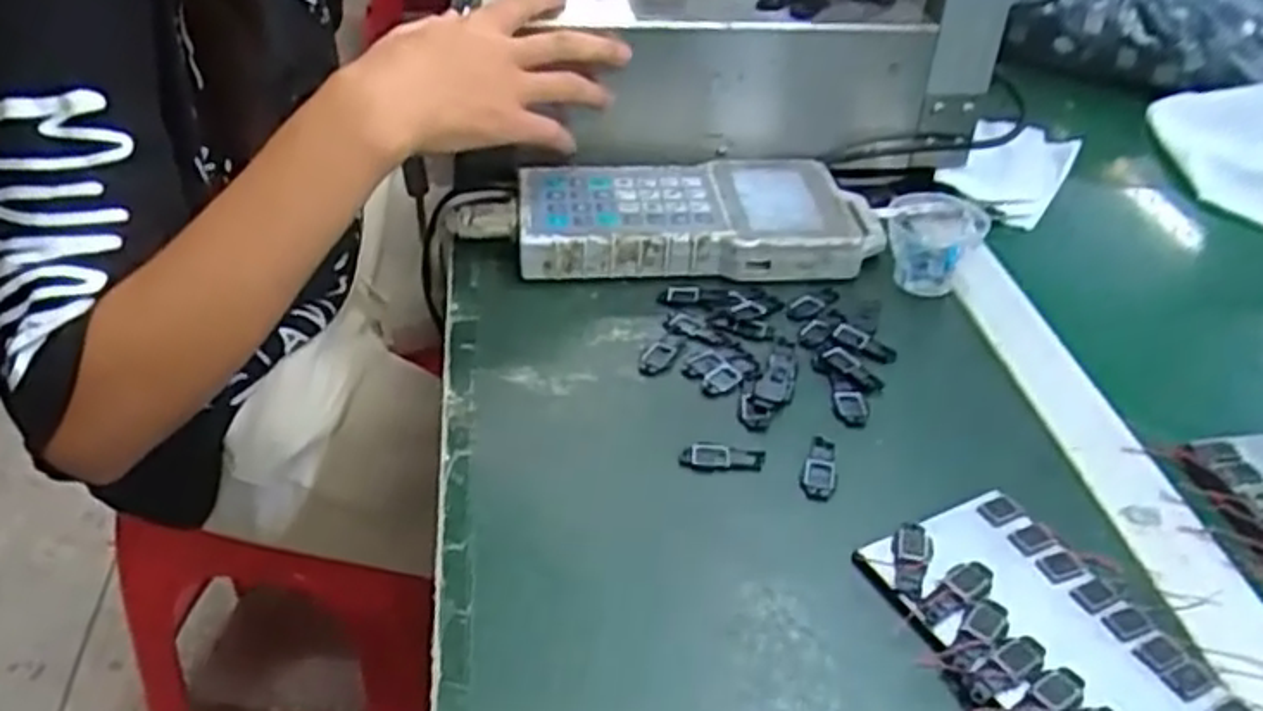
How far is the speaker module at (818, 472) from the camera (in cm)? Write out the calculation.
Endpoints: (827, 440), (812, 500)
Physical span ≈ 2.9 cm
Span in pixels = √((827 − 812)² + (500 − 440)²) = 62 px
Focal length ≈ 1010 px
Distance = focal length × physical span ÷ span in pixels = 1010 × 2.9 ÷ 62 = 47.2 cm
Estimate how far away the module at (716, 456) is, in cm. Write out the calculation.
Endpoints: (678, 456), (765, 456)
Physical span ≈ 4.1 cm
Span in pixels = 765 − 678 = 87 px
Distance = focal length × physical span ÷ span in pixels = 1010 × 4.1 ÷ 87 = 47.6 cm
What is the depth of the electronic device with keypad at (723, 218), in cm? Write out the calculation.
Endpoints: (519, 218), (878, 218)
Physical span ≈ 22.4 cm
Span in pixels = 878 − 519 = 359 px
Distance = focal length × physical span ÷ span in pixels = 1010 × 22.4 ÷ 359 = 63.0 cm
